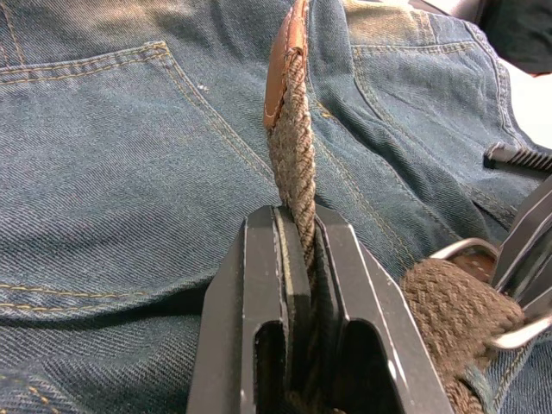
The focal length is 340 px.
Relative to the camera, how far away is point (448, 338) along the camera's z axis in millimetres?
80

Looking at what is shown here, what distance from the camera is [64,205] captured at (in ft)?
0.401

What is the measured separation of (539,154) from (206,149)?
0.543 feet

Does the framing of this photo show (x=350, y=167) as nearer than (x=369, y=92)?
Yes

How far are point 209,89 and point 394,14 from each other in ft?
0.758

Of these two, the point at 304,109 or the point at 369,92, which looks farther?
the point at 369,92

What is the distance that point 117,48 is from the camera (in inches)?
7.96

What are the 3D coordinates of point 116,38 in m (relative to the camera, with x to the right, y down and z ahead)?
(-0.097, -0.101, 0.204)

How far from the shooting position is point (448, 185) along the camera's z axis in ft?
0.665

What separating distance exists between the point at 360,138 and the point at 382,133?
0.56 inches

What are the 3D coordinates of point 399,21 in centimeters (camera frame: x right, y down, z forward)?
(12.4, -18.3, 33.4)

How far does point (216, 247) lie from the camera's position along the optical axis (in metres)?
0.136

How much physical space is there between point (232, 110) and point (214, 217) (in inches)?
3.56

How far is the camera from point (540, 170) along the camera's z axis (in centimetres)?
16.0

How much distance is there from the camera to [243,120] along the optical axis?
207mm

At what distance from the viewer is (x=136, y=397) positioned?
82mm

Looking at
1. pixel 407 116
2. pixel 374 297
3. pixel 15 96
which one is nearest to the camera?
pixel 374 297

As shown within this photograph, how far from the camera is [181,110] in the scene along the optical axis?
0.634 ft

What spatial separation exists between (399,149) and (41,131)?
0.636ft

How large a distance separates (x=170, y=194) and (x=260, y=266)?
94mm

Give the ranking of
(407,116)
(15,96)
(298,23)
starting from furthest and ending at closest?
(407,116) > (15,96) > (298,23)

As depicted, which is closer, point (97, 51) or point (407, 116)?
point (97, 51)

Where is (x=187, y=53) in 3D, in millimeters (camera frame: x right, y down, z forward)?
(-59, -103, 228)
